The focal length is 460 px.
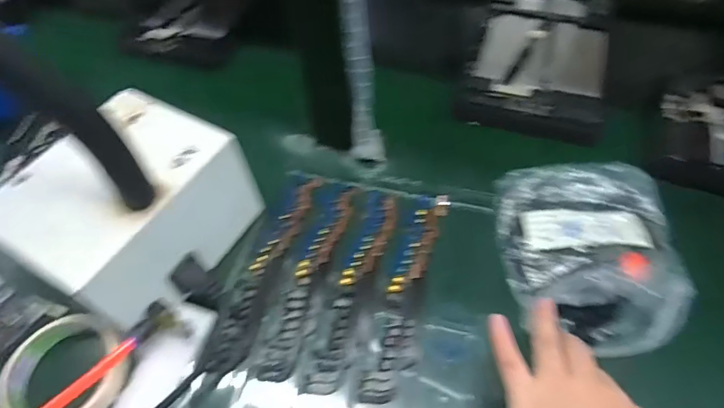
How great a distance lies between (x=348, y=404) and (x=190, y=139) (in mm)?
240

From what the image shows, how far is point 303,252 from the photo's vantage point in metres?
0.412

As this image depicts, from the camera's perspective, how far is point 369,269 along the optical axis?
0.400 m

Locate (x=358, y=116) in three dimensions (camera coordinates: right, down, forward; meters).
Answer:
(-0.003, -0.082, 0.433)

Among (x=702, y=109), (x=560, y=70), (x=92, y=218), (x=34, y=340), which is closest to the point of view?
(x=92, y=218)

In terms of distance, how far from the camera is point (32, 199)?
1.122 feet

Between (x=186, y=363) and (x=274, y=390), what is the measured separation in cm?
7.4

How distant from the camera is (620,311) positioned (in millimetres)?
352

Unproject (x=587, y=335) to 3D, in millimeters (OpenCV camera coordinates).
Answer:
(176, 103, 356)

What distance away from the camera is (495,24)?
1.884 ft

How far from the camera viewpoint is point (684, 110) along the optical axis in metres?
0.463

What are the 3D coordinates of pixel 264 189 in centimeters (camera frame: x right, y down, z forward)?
(-9.6, -1.4, 45.4)

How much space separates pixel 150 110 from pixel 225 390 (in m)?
0.237

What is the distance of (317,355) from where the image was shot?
14.23 inches

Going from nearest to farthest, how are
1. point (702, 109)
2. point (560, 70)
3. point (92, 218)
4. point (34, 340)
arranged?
1. point (92, 218)
2. point (34, 340)
3. point (702, 109)
4. point (560, 70)

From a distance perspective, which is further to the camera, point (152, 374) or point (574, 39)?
point (574, 39)

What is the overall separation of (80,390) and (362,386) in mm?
205

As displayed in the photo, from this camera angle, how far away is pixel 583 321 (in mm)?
363

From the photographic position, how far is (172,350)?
0.360 meters

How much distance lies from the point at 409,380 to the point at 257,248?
178 mm

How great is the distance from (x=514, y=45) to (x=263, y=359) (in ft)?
1.443

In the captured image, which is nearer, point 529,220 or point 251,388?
point 251,388

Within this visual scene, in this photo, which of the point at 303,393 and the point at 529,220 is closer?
the point at 303,393
